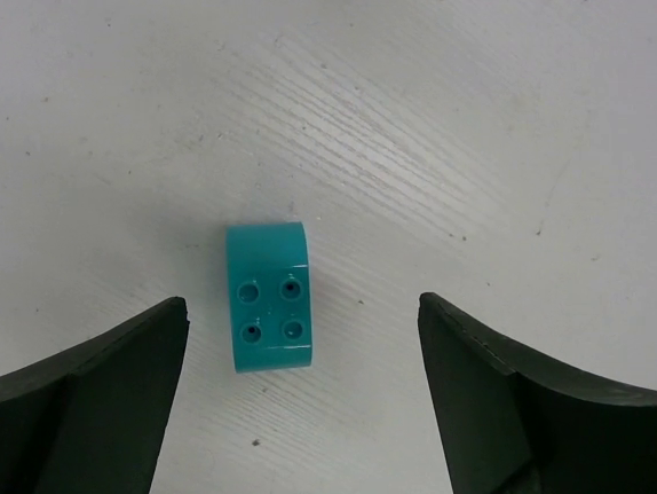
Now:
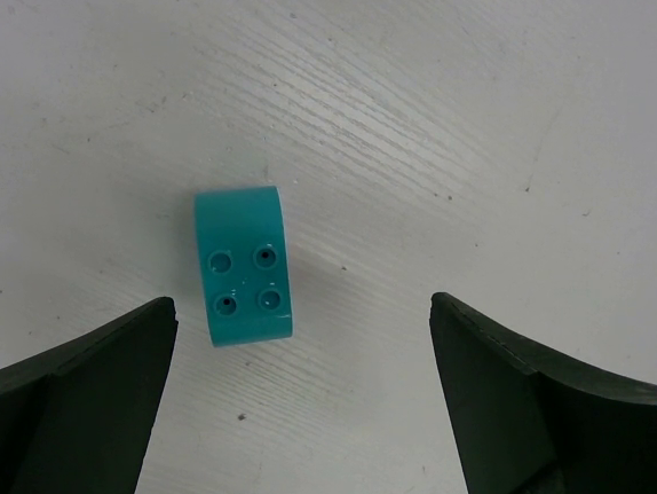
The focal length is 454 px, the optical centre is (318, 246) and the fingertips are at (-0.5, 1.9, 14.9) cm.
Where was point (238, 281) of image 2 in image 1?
[264, 311]
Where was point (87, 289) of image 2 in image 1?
[118, 312]
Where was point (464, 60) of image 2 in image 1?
[481, 111]
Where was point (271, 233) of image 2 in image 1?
[297, 267]
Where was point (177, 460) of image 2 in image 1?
[191, 482]
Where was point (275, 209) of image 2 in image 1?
[301, 244]
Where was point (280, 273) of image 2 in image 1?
[304, 305]
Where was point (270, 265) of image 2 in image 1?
[295, 297]
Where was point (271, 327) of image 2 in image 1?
[292, 356]
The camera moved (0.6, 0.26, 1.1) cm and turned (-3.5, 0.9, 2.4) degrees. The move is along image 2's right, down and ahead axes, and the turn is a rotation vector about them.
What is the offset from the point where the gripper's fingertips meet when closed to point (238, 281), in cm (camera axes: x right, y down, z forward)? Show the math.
Same point in image 1: (264, 311)
Lens distortion: small
Without the rotation = (264, 311) rotated by (3.5, -0.9, -2.4) degrees = (259, 285)
Parallax in x = 259 - 238 = 21 px
Pixels from centre = 259 - 318 = -59 px
Depth = (focal length * move right - pixels from centre * move ahead) / parallax = (454 * 0.6 - (-59) * 1.1) / 21 = (272.4 - (-64.9)) / 21 = 337.3 / 21 = 16.1 cm
Right of the camera = (x - centre x) * depth / focal length = (238 - 318) * 16.1 / 454 = -2.8 cm
Down from the camera = (y - centre y) * depth / focal length = (281 - 246) * 16.1 / 454 = 1.2 cm
From the fingertips = (right, down, depth) - fingertips = (-2.8, 1.2, 16.1) - (-0.5, 1.9, 14.9) = (-2.3, -0.7, 1.2) cm
If I closed now, would that point be between the fingertips? maybe
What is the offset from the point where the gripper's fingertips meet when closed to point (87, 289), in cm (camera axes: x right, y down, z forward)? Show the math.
Same point in image 1: (118, 312)
Lens distortion: small
Without the rotation = (118, 312) rotated by (3.5, -0.9, -2.4) degrees = (113, 293)
Parallax in x = 113 - 87 = 26 px
Pixels from centre = 113 - 318 = -205 px
Depth = (focal length * move right - pixels from centre * move ahead) / parallax = (454 * 0.6 - (-205) * 1.1) / 26 = (272.4 - (-225.5)) / 26 = 497.9 / 26 = 19.1 cm
Right of the camera = (x - centre x) * depth / focal length = (87 - 318) * 19.1 / 454 = -9.7 cm
Down from the camera = (y - centre y) * depth / focal length = (289 - 246) * 19.1 / 454 = 1.8 cm
From the fingertips = (right, down, depth) - fingertips = (-9.7, 1.8, 19.1) - (-0.5, 1.9, 14.9) = (-9.2, -0.1, 4.2) cm
If I closed now, would that point be between the fingertips? no
